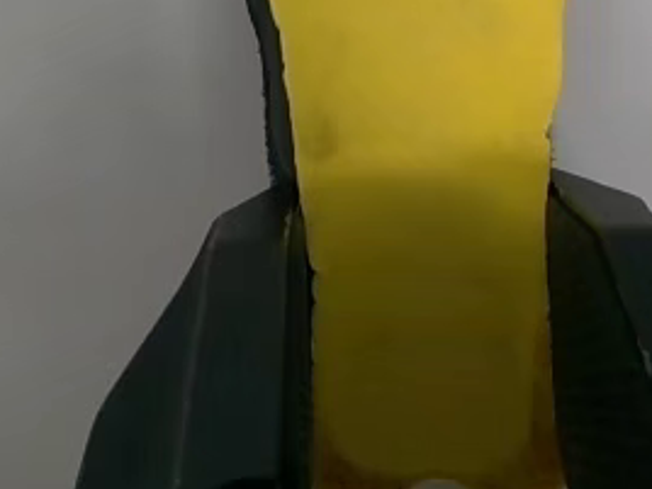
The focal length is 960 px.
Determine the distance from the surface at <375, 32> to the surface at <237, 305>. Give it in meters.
approximately 0.029 m
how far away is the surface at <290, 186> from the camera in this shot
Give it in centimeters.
approximately 9.3 cm
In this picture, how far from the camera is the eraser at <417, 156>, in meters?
approximately 0.088 m
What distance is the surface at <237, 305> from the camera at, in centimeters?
approximately 7.5 cm
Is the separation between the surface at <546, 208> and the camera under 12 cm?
yep
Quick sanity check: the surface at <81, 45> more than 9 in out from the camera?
nope
